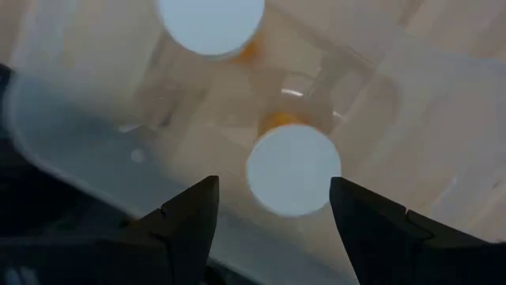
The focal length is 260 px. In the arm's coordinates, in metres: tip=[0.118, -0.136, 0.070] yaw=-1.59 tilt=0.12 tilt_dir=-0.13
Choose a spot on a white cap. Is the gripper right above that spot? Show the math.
White cap: at (294, 161)
Spot straight below the gripper: (277, 186)
Error right in the picture ≈ 0.007 m
Error up in the picture ≈ 0.011 m
Picture right, in the arm's axes = (cos(yaw), sin(yaw)) = (cos(-1.59), sin(-1.59)) = (-0.019, -1.000)
Picture up, in the arm's axes = (-sin(yaw), cos(yaw)) = (1.000, -0.019)
Move = error right · picture right + error up · picture up = 0.007 · (-0.019, -1.000) + 0.011 · (1.000, -0.019) = (0.011, -0.007) m
New position = tip + move = (0.118, -0.136) + (0.011, -0.007) = (0.129, -0.143) m
Length of the move = √(0.011² + (-0.007)²) = 0.013 m
Lined up (within 0.02 m)? 0.013 < 0.02, so yes
